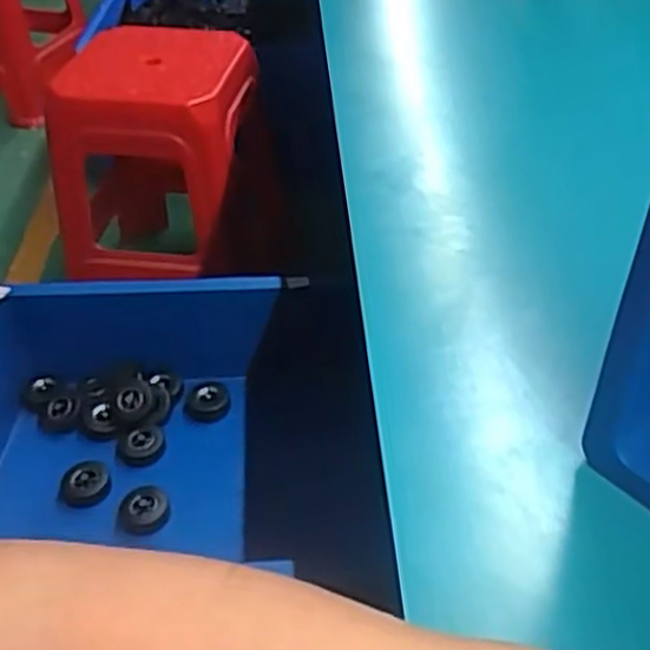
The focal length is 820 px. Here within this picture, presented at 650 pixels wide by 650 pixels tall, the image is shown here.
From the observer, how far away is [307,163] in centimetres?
196.0

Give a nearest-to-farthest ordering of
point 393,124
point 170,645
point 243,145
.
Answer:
point 170,645, point 393,124, point 243,145

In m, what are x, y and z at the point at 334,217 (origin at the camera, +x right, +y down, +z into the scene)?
(0.025, -0.273, 2.062)

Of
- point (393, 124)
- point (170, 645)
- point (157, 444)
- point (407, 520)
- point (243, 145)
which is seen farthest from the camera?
point (243, 145)

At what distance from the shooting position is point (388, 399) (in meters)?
0.458

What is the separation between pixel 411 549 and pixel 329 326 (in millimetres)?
416

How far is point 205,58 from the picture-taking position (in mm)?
1556

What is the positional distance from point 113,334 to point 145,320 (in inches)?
1.55

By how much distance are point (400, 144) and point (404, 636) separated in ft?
1.514

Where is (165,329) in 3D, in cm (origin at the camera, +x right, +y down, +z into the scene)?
(-15.5, 0.2, 83.3)

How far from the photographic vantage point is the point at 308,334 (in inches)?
31.63

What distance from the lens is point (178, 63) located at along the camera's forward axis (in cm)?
158.4

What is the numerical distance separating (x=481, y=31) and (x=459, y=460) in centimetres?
88.4

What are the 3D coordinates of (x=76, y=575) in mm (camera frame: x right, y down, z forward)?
(-85, 85, 305)

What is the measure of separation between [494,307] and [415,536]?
166 millimetres

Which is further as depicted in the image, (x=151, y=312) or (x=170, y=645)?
(x=151, y=312)

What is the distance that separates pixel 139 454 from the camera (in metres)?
0.775

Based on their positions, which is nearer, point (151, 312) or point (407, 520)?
point (407, 520)

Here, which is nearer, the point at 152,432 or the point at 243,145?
the point at 152,432

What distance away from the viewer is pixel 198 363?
0.847 metres

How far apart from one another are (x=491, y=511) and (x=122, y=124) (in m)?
1.217

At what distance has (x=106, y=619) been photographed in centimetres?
29.2

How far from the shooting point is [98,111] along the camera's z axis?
56.62 inches
